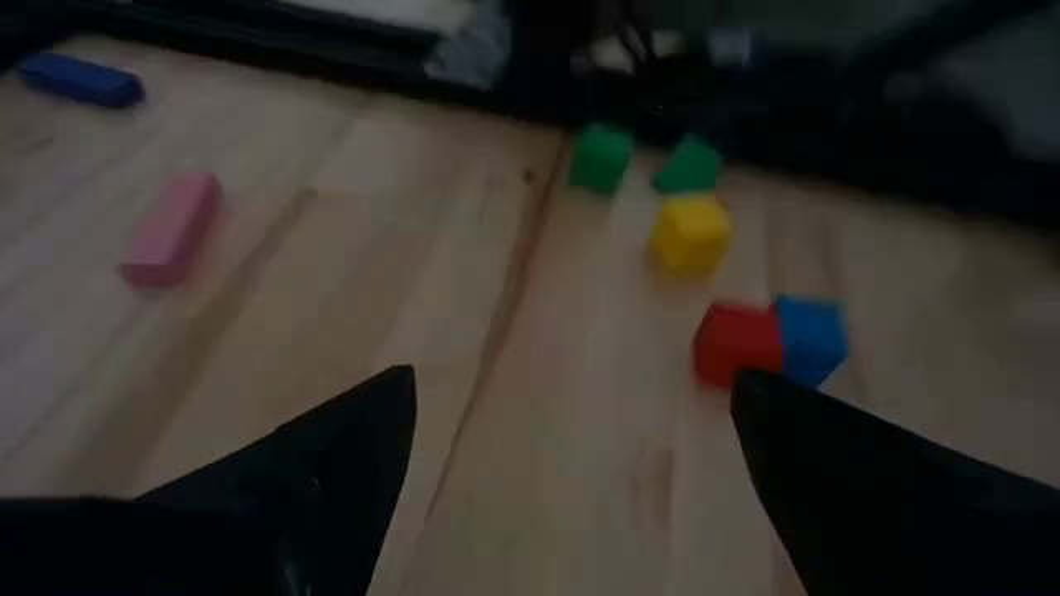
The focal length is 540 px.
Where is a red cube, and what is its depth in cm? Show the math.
Pixel: (737, 345)
Opposite edges: (693, 346), (780, 346)
Apparent size = 780 - 693 = 87 px
Real size ≈ 3.9 cm
Depth = focal length · real size / apparent size = 540 · 3.9 / 87 = 24.2 cm
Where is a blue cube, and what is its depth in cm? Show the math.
Pixel: (812, 320)
Opposite edges: (783, 344), (845, 334)
Apparent size = √((845 - 783)² + (344 - 334)²) = 63 px
Real size ≈ 2.9 cm
Depth = focal length · real size / apparent size = 540 · 2.9 / 63 = 24.9 cm
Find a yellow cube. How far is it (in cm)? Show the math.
Pixel: (693, 225)
Opposite edges: (690, 194), (690, 272)
Apparent size = 272 - 194 = 78 px
Real size ≈ 4.3 cm
Depth = focal length · real size / apparent size = 540 · 4.3 / 78 = 29.8 cm
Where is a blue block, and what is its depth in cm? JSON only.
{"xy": [86, 81], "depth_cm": 36.0}
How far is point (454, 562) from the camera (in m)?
0.198
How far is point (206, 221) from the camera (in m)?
0.294
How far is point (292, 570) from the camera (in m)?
0.062
